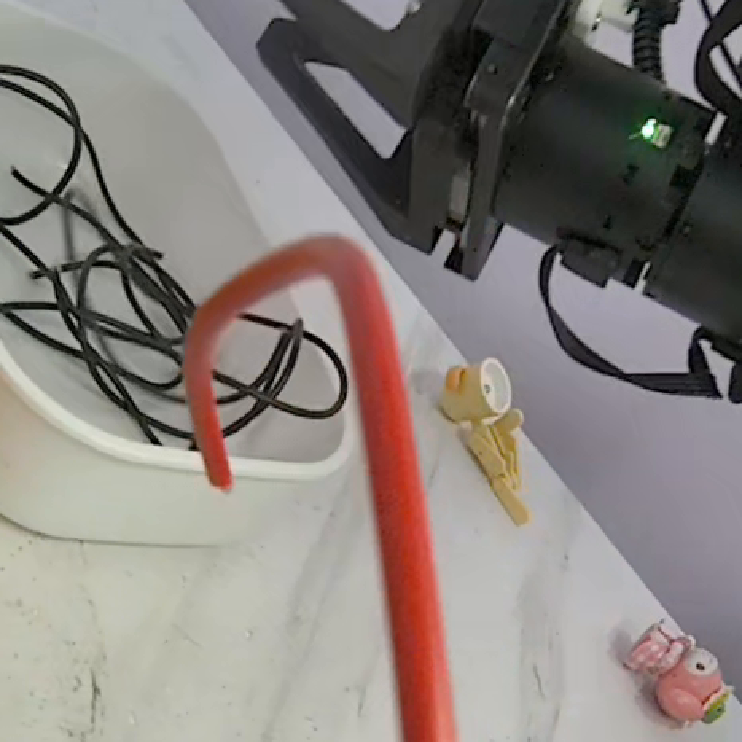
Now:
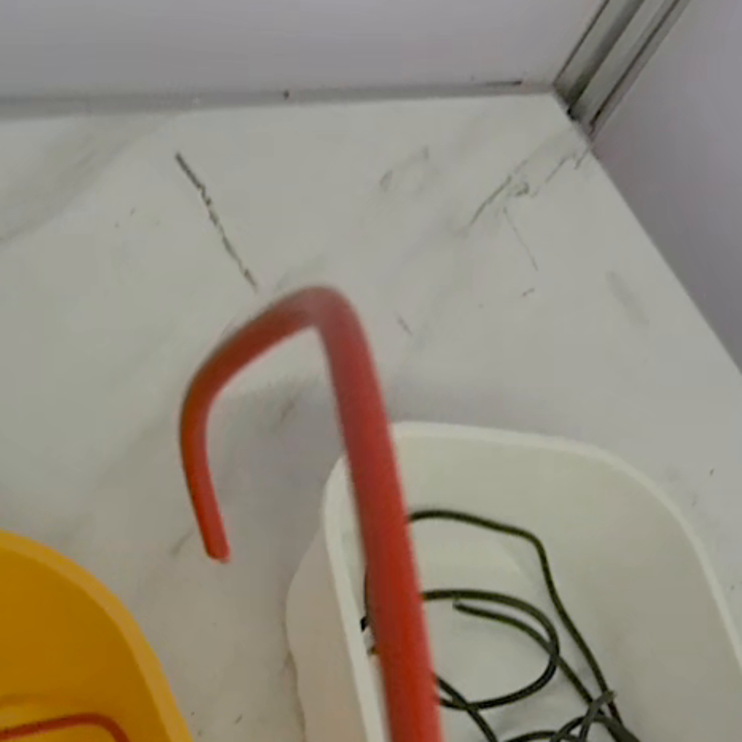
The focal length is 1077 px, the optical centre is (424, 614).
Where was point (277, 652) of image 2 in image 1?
out of view
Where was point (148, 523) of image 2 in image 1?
out of view
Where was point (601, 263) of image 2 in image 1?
[158, 25]
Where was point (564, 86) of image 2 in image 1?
out of view
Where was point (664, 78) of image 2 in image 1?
out of view
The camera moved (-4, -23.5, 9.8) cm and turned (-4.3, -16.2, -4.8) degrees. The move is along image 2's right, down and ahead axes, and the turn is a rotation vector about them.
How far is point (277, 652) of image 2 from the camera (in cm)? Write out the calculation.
Same point in image 1: out of view, so can't triangulate
Depth by eye ≈ 37.8 cm
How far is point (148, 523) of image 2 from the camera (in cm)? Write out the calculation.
Same point in image 1: out of view, so can't triangulate
Depth by eye ≈ 37.6 cm
